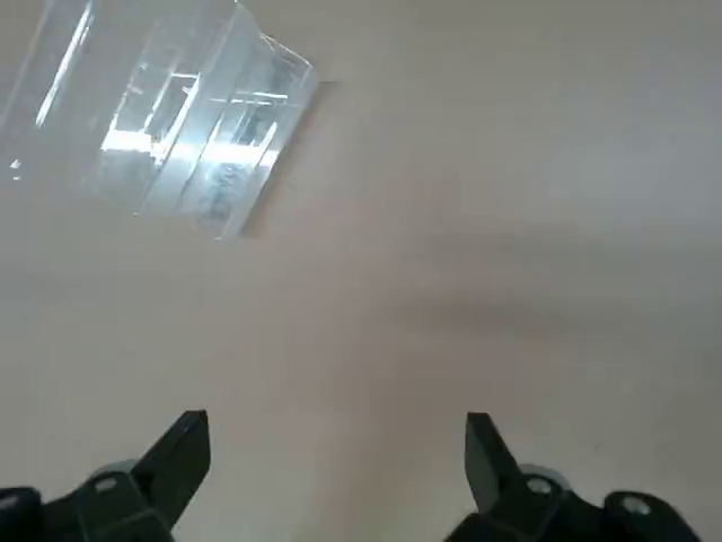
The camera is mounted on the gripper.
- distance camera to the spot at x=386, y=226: 0.599m
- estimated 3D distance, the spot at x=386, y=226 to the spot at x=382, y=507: 0.428m
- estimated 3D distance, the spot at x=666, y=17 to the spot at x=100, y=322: 0.860m
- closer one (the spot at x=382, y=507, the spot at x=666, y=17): The spot at x=666, y=17
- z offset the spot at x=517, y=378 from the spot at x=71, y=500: 0.530m
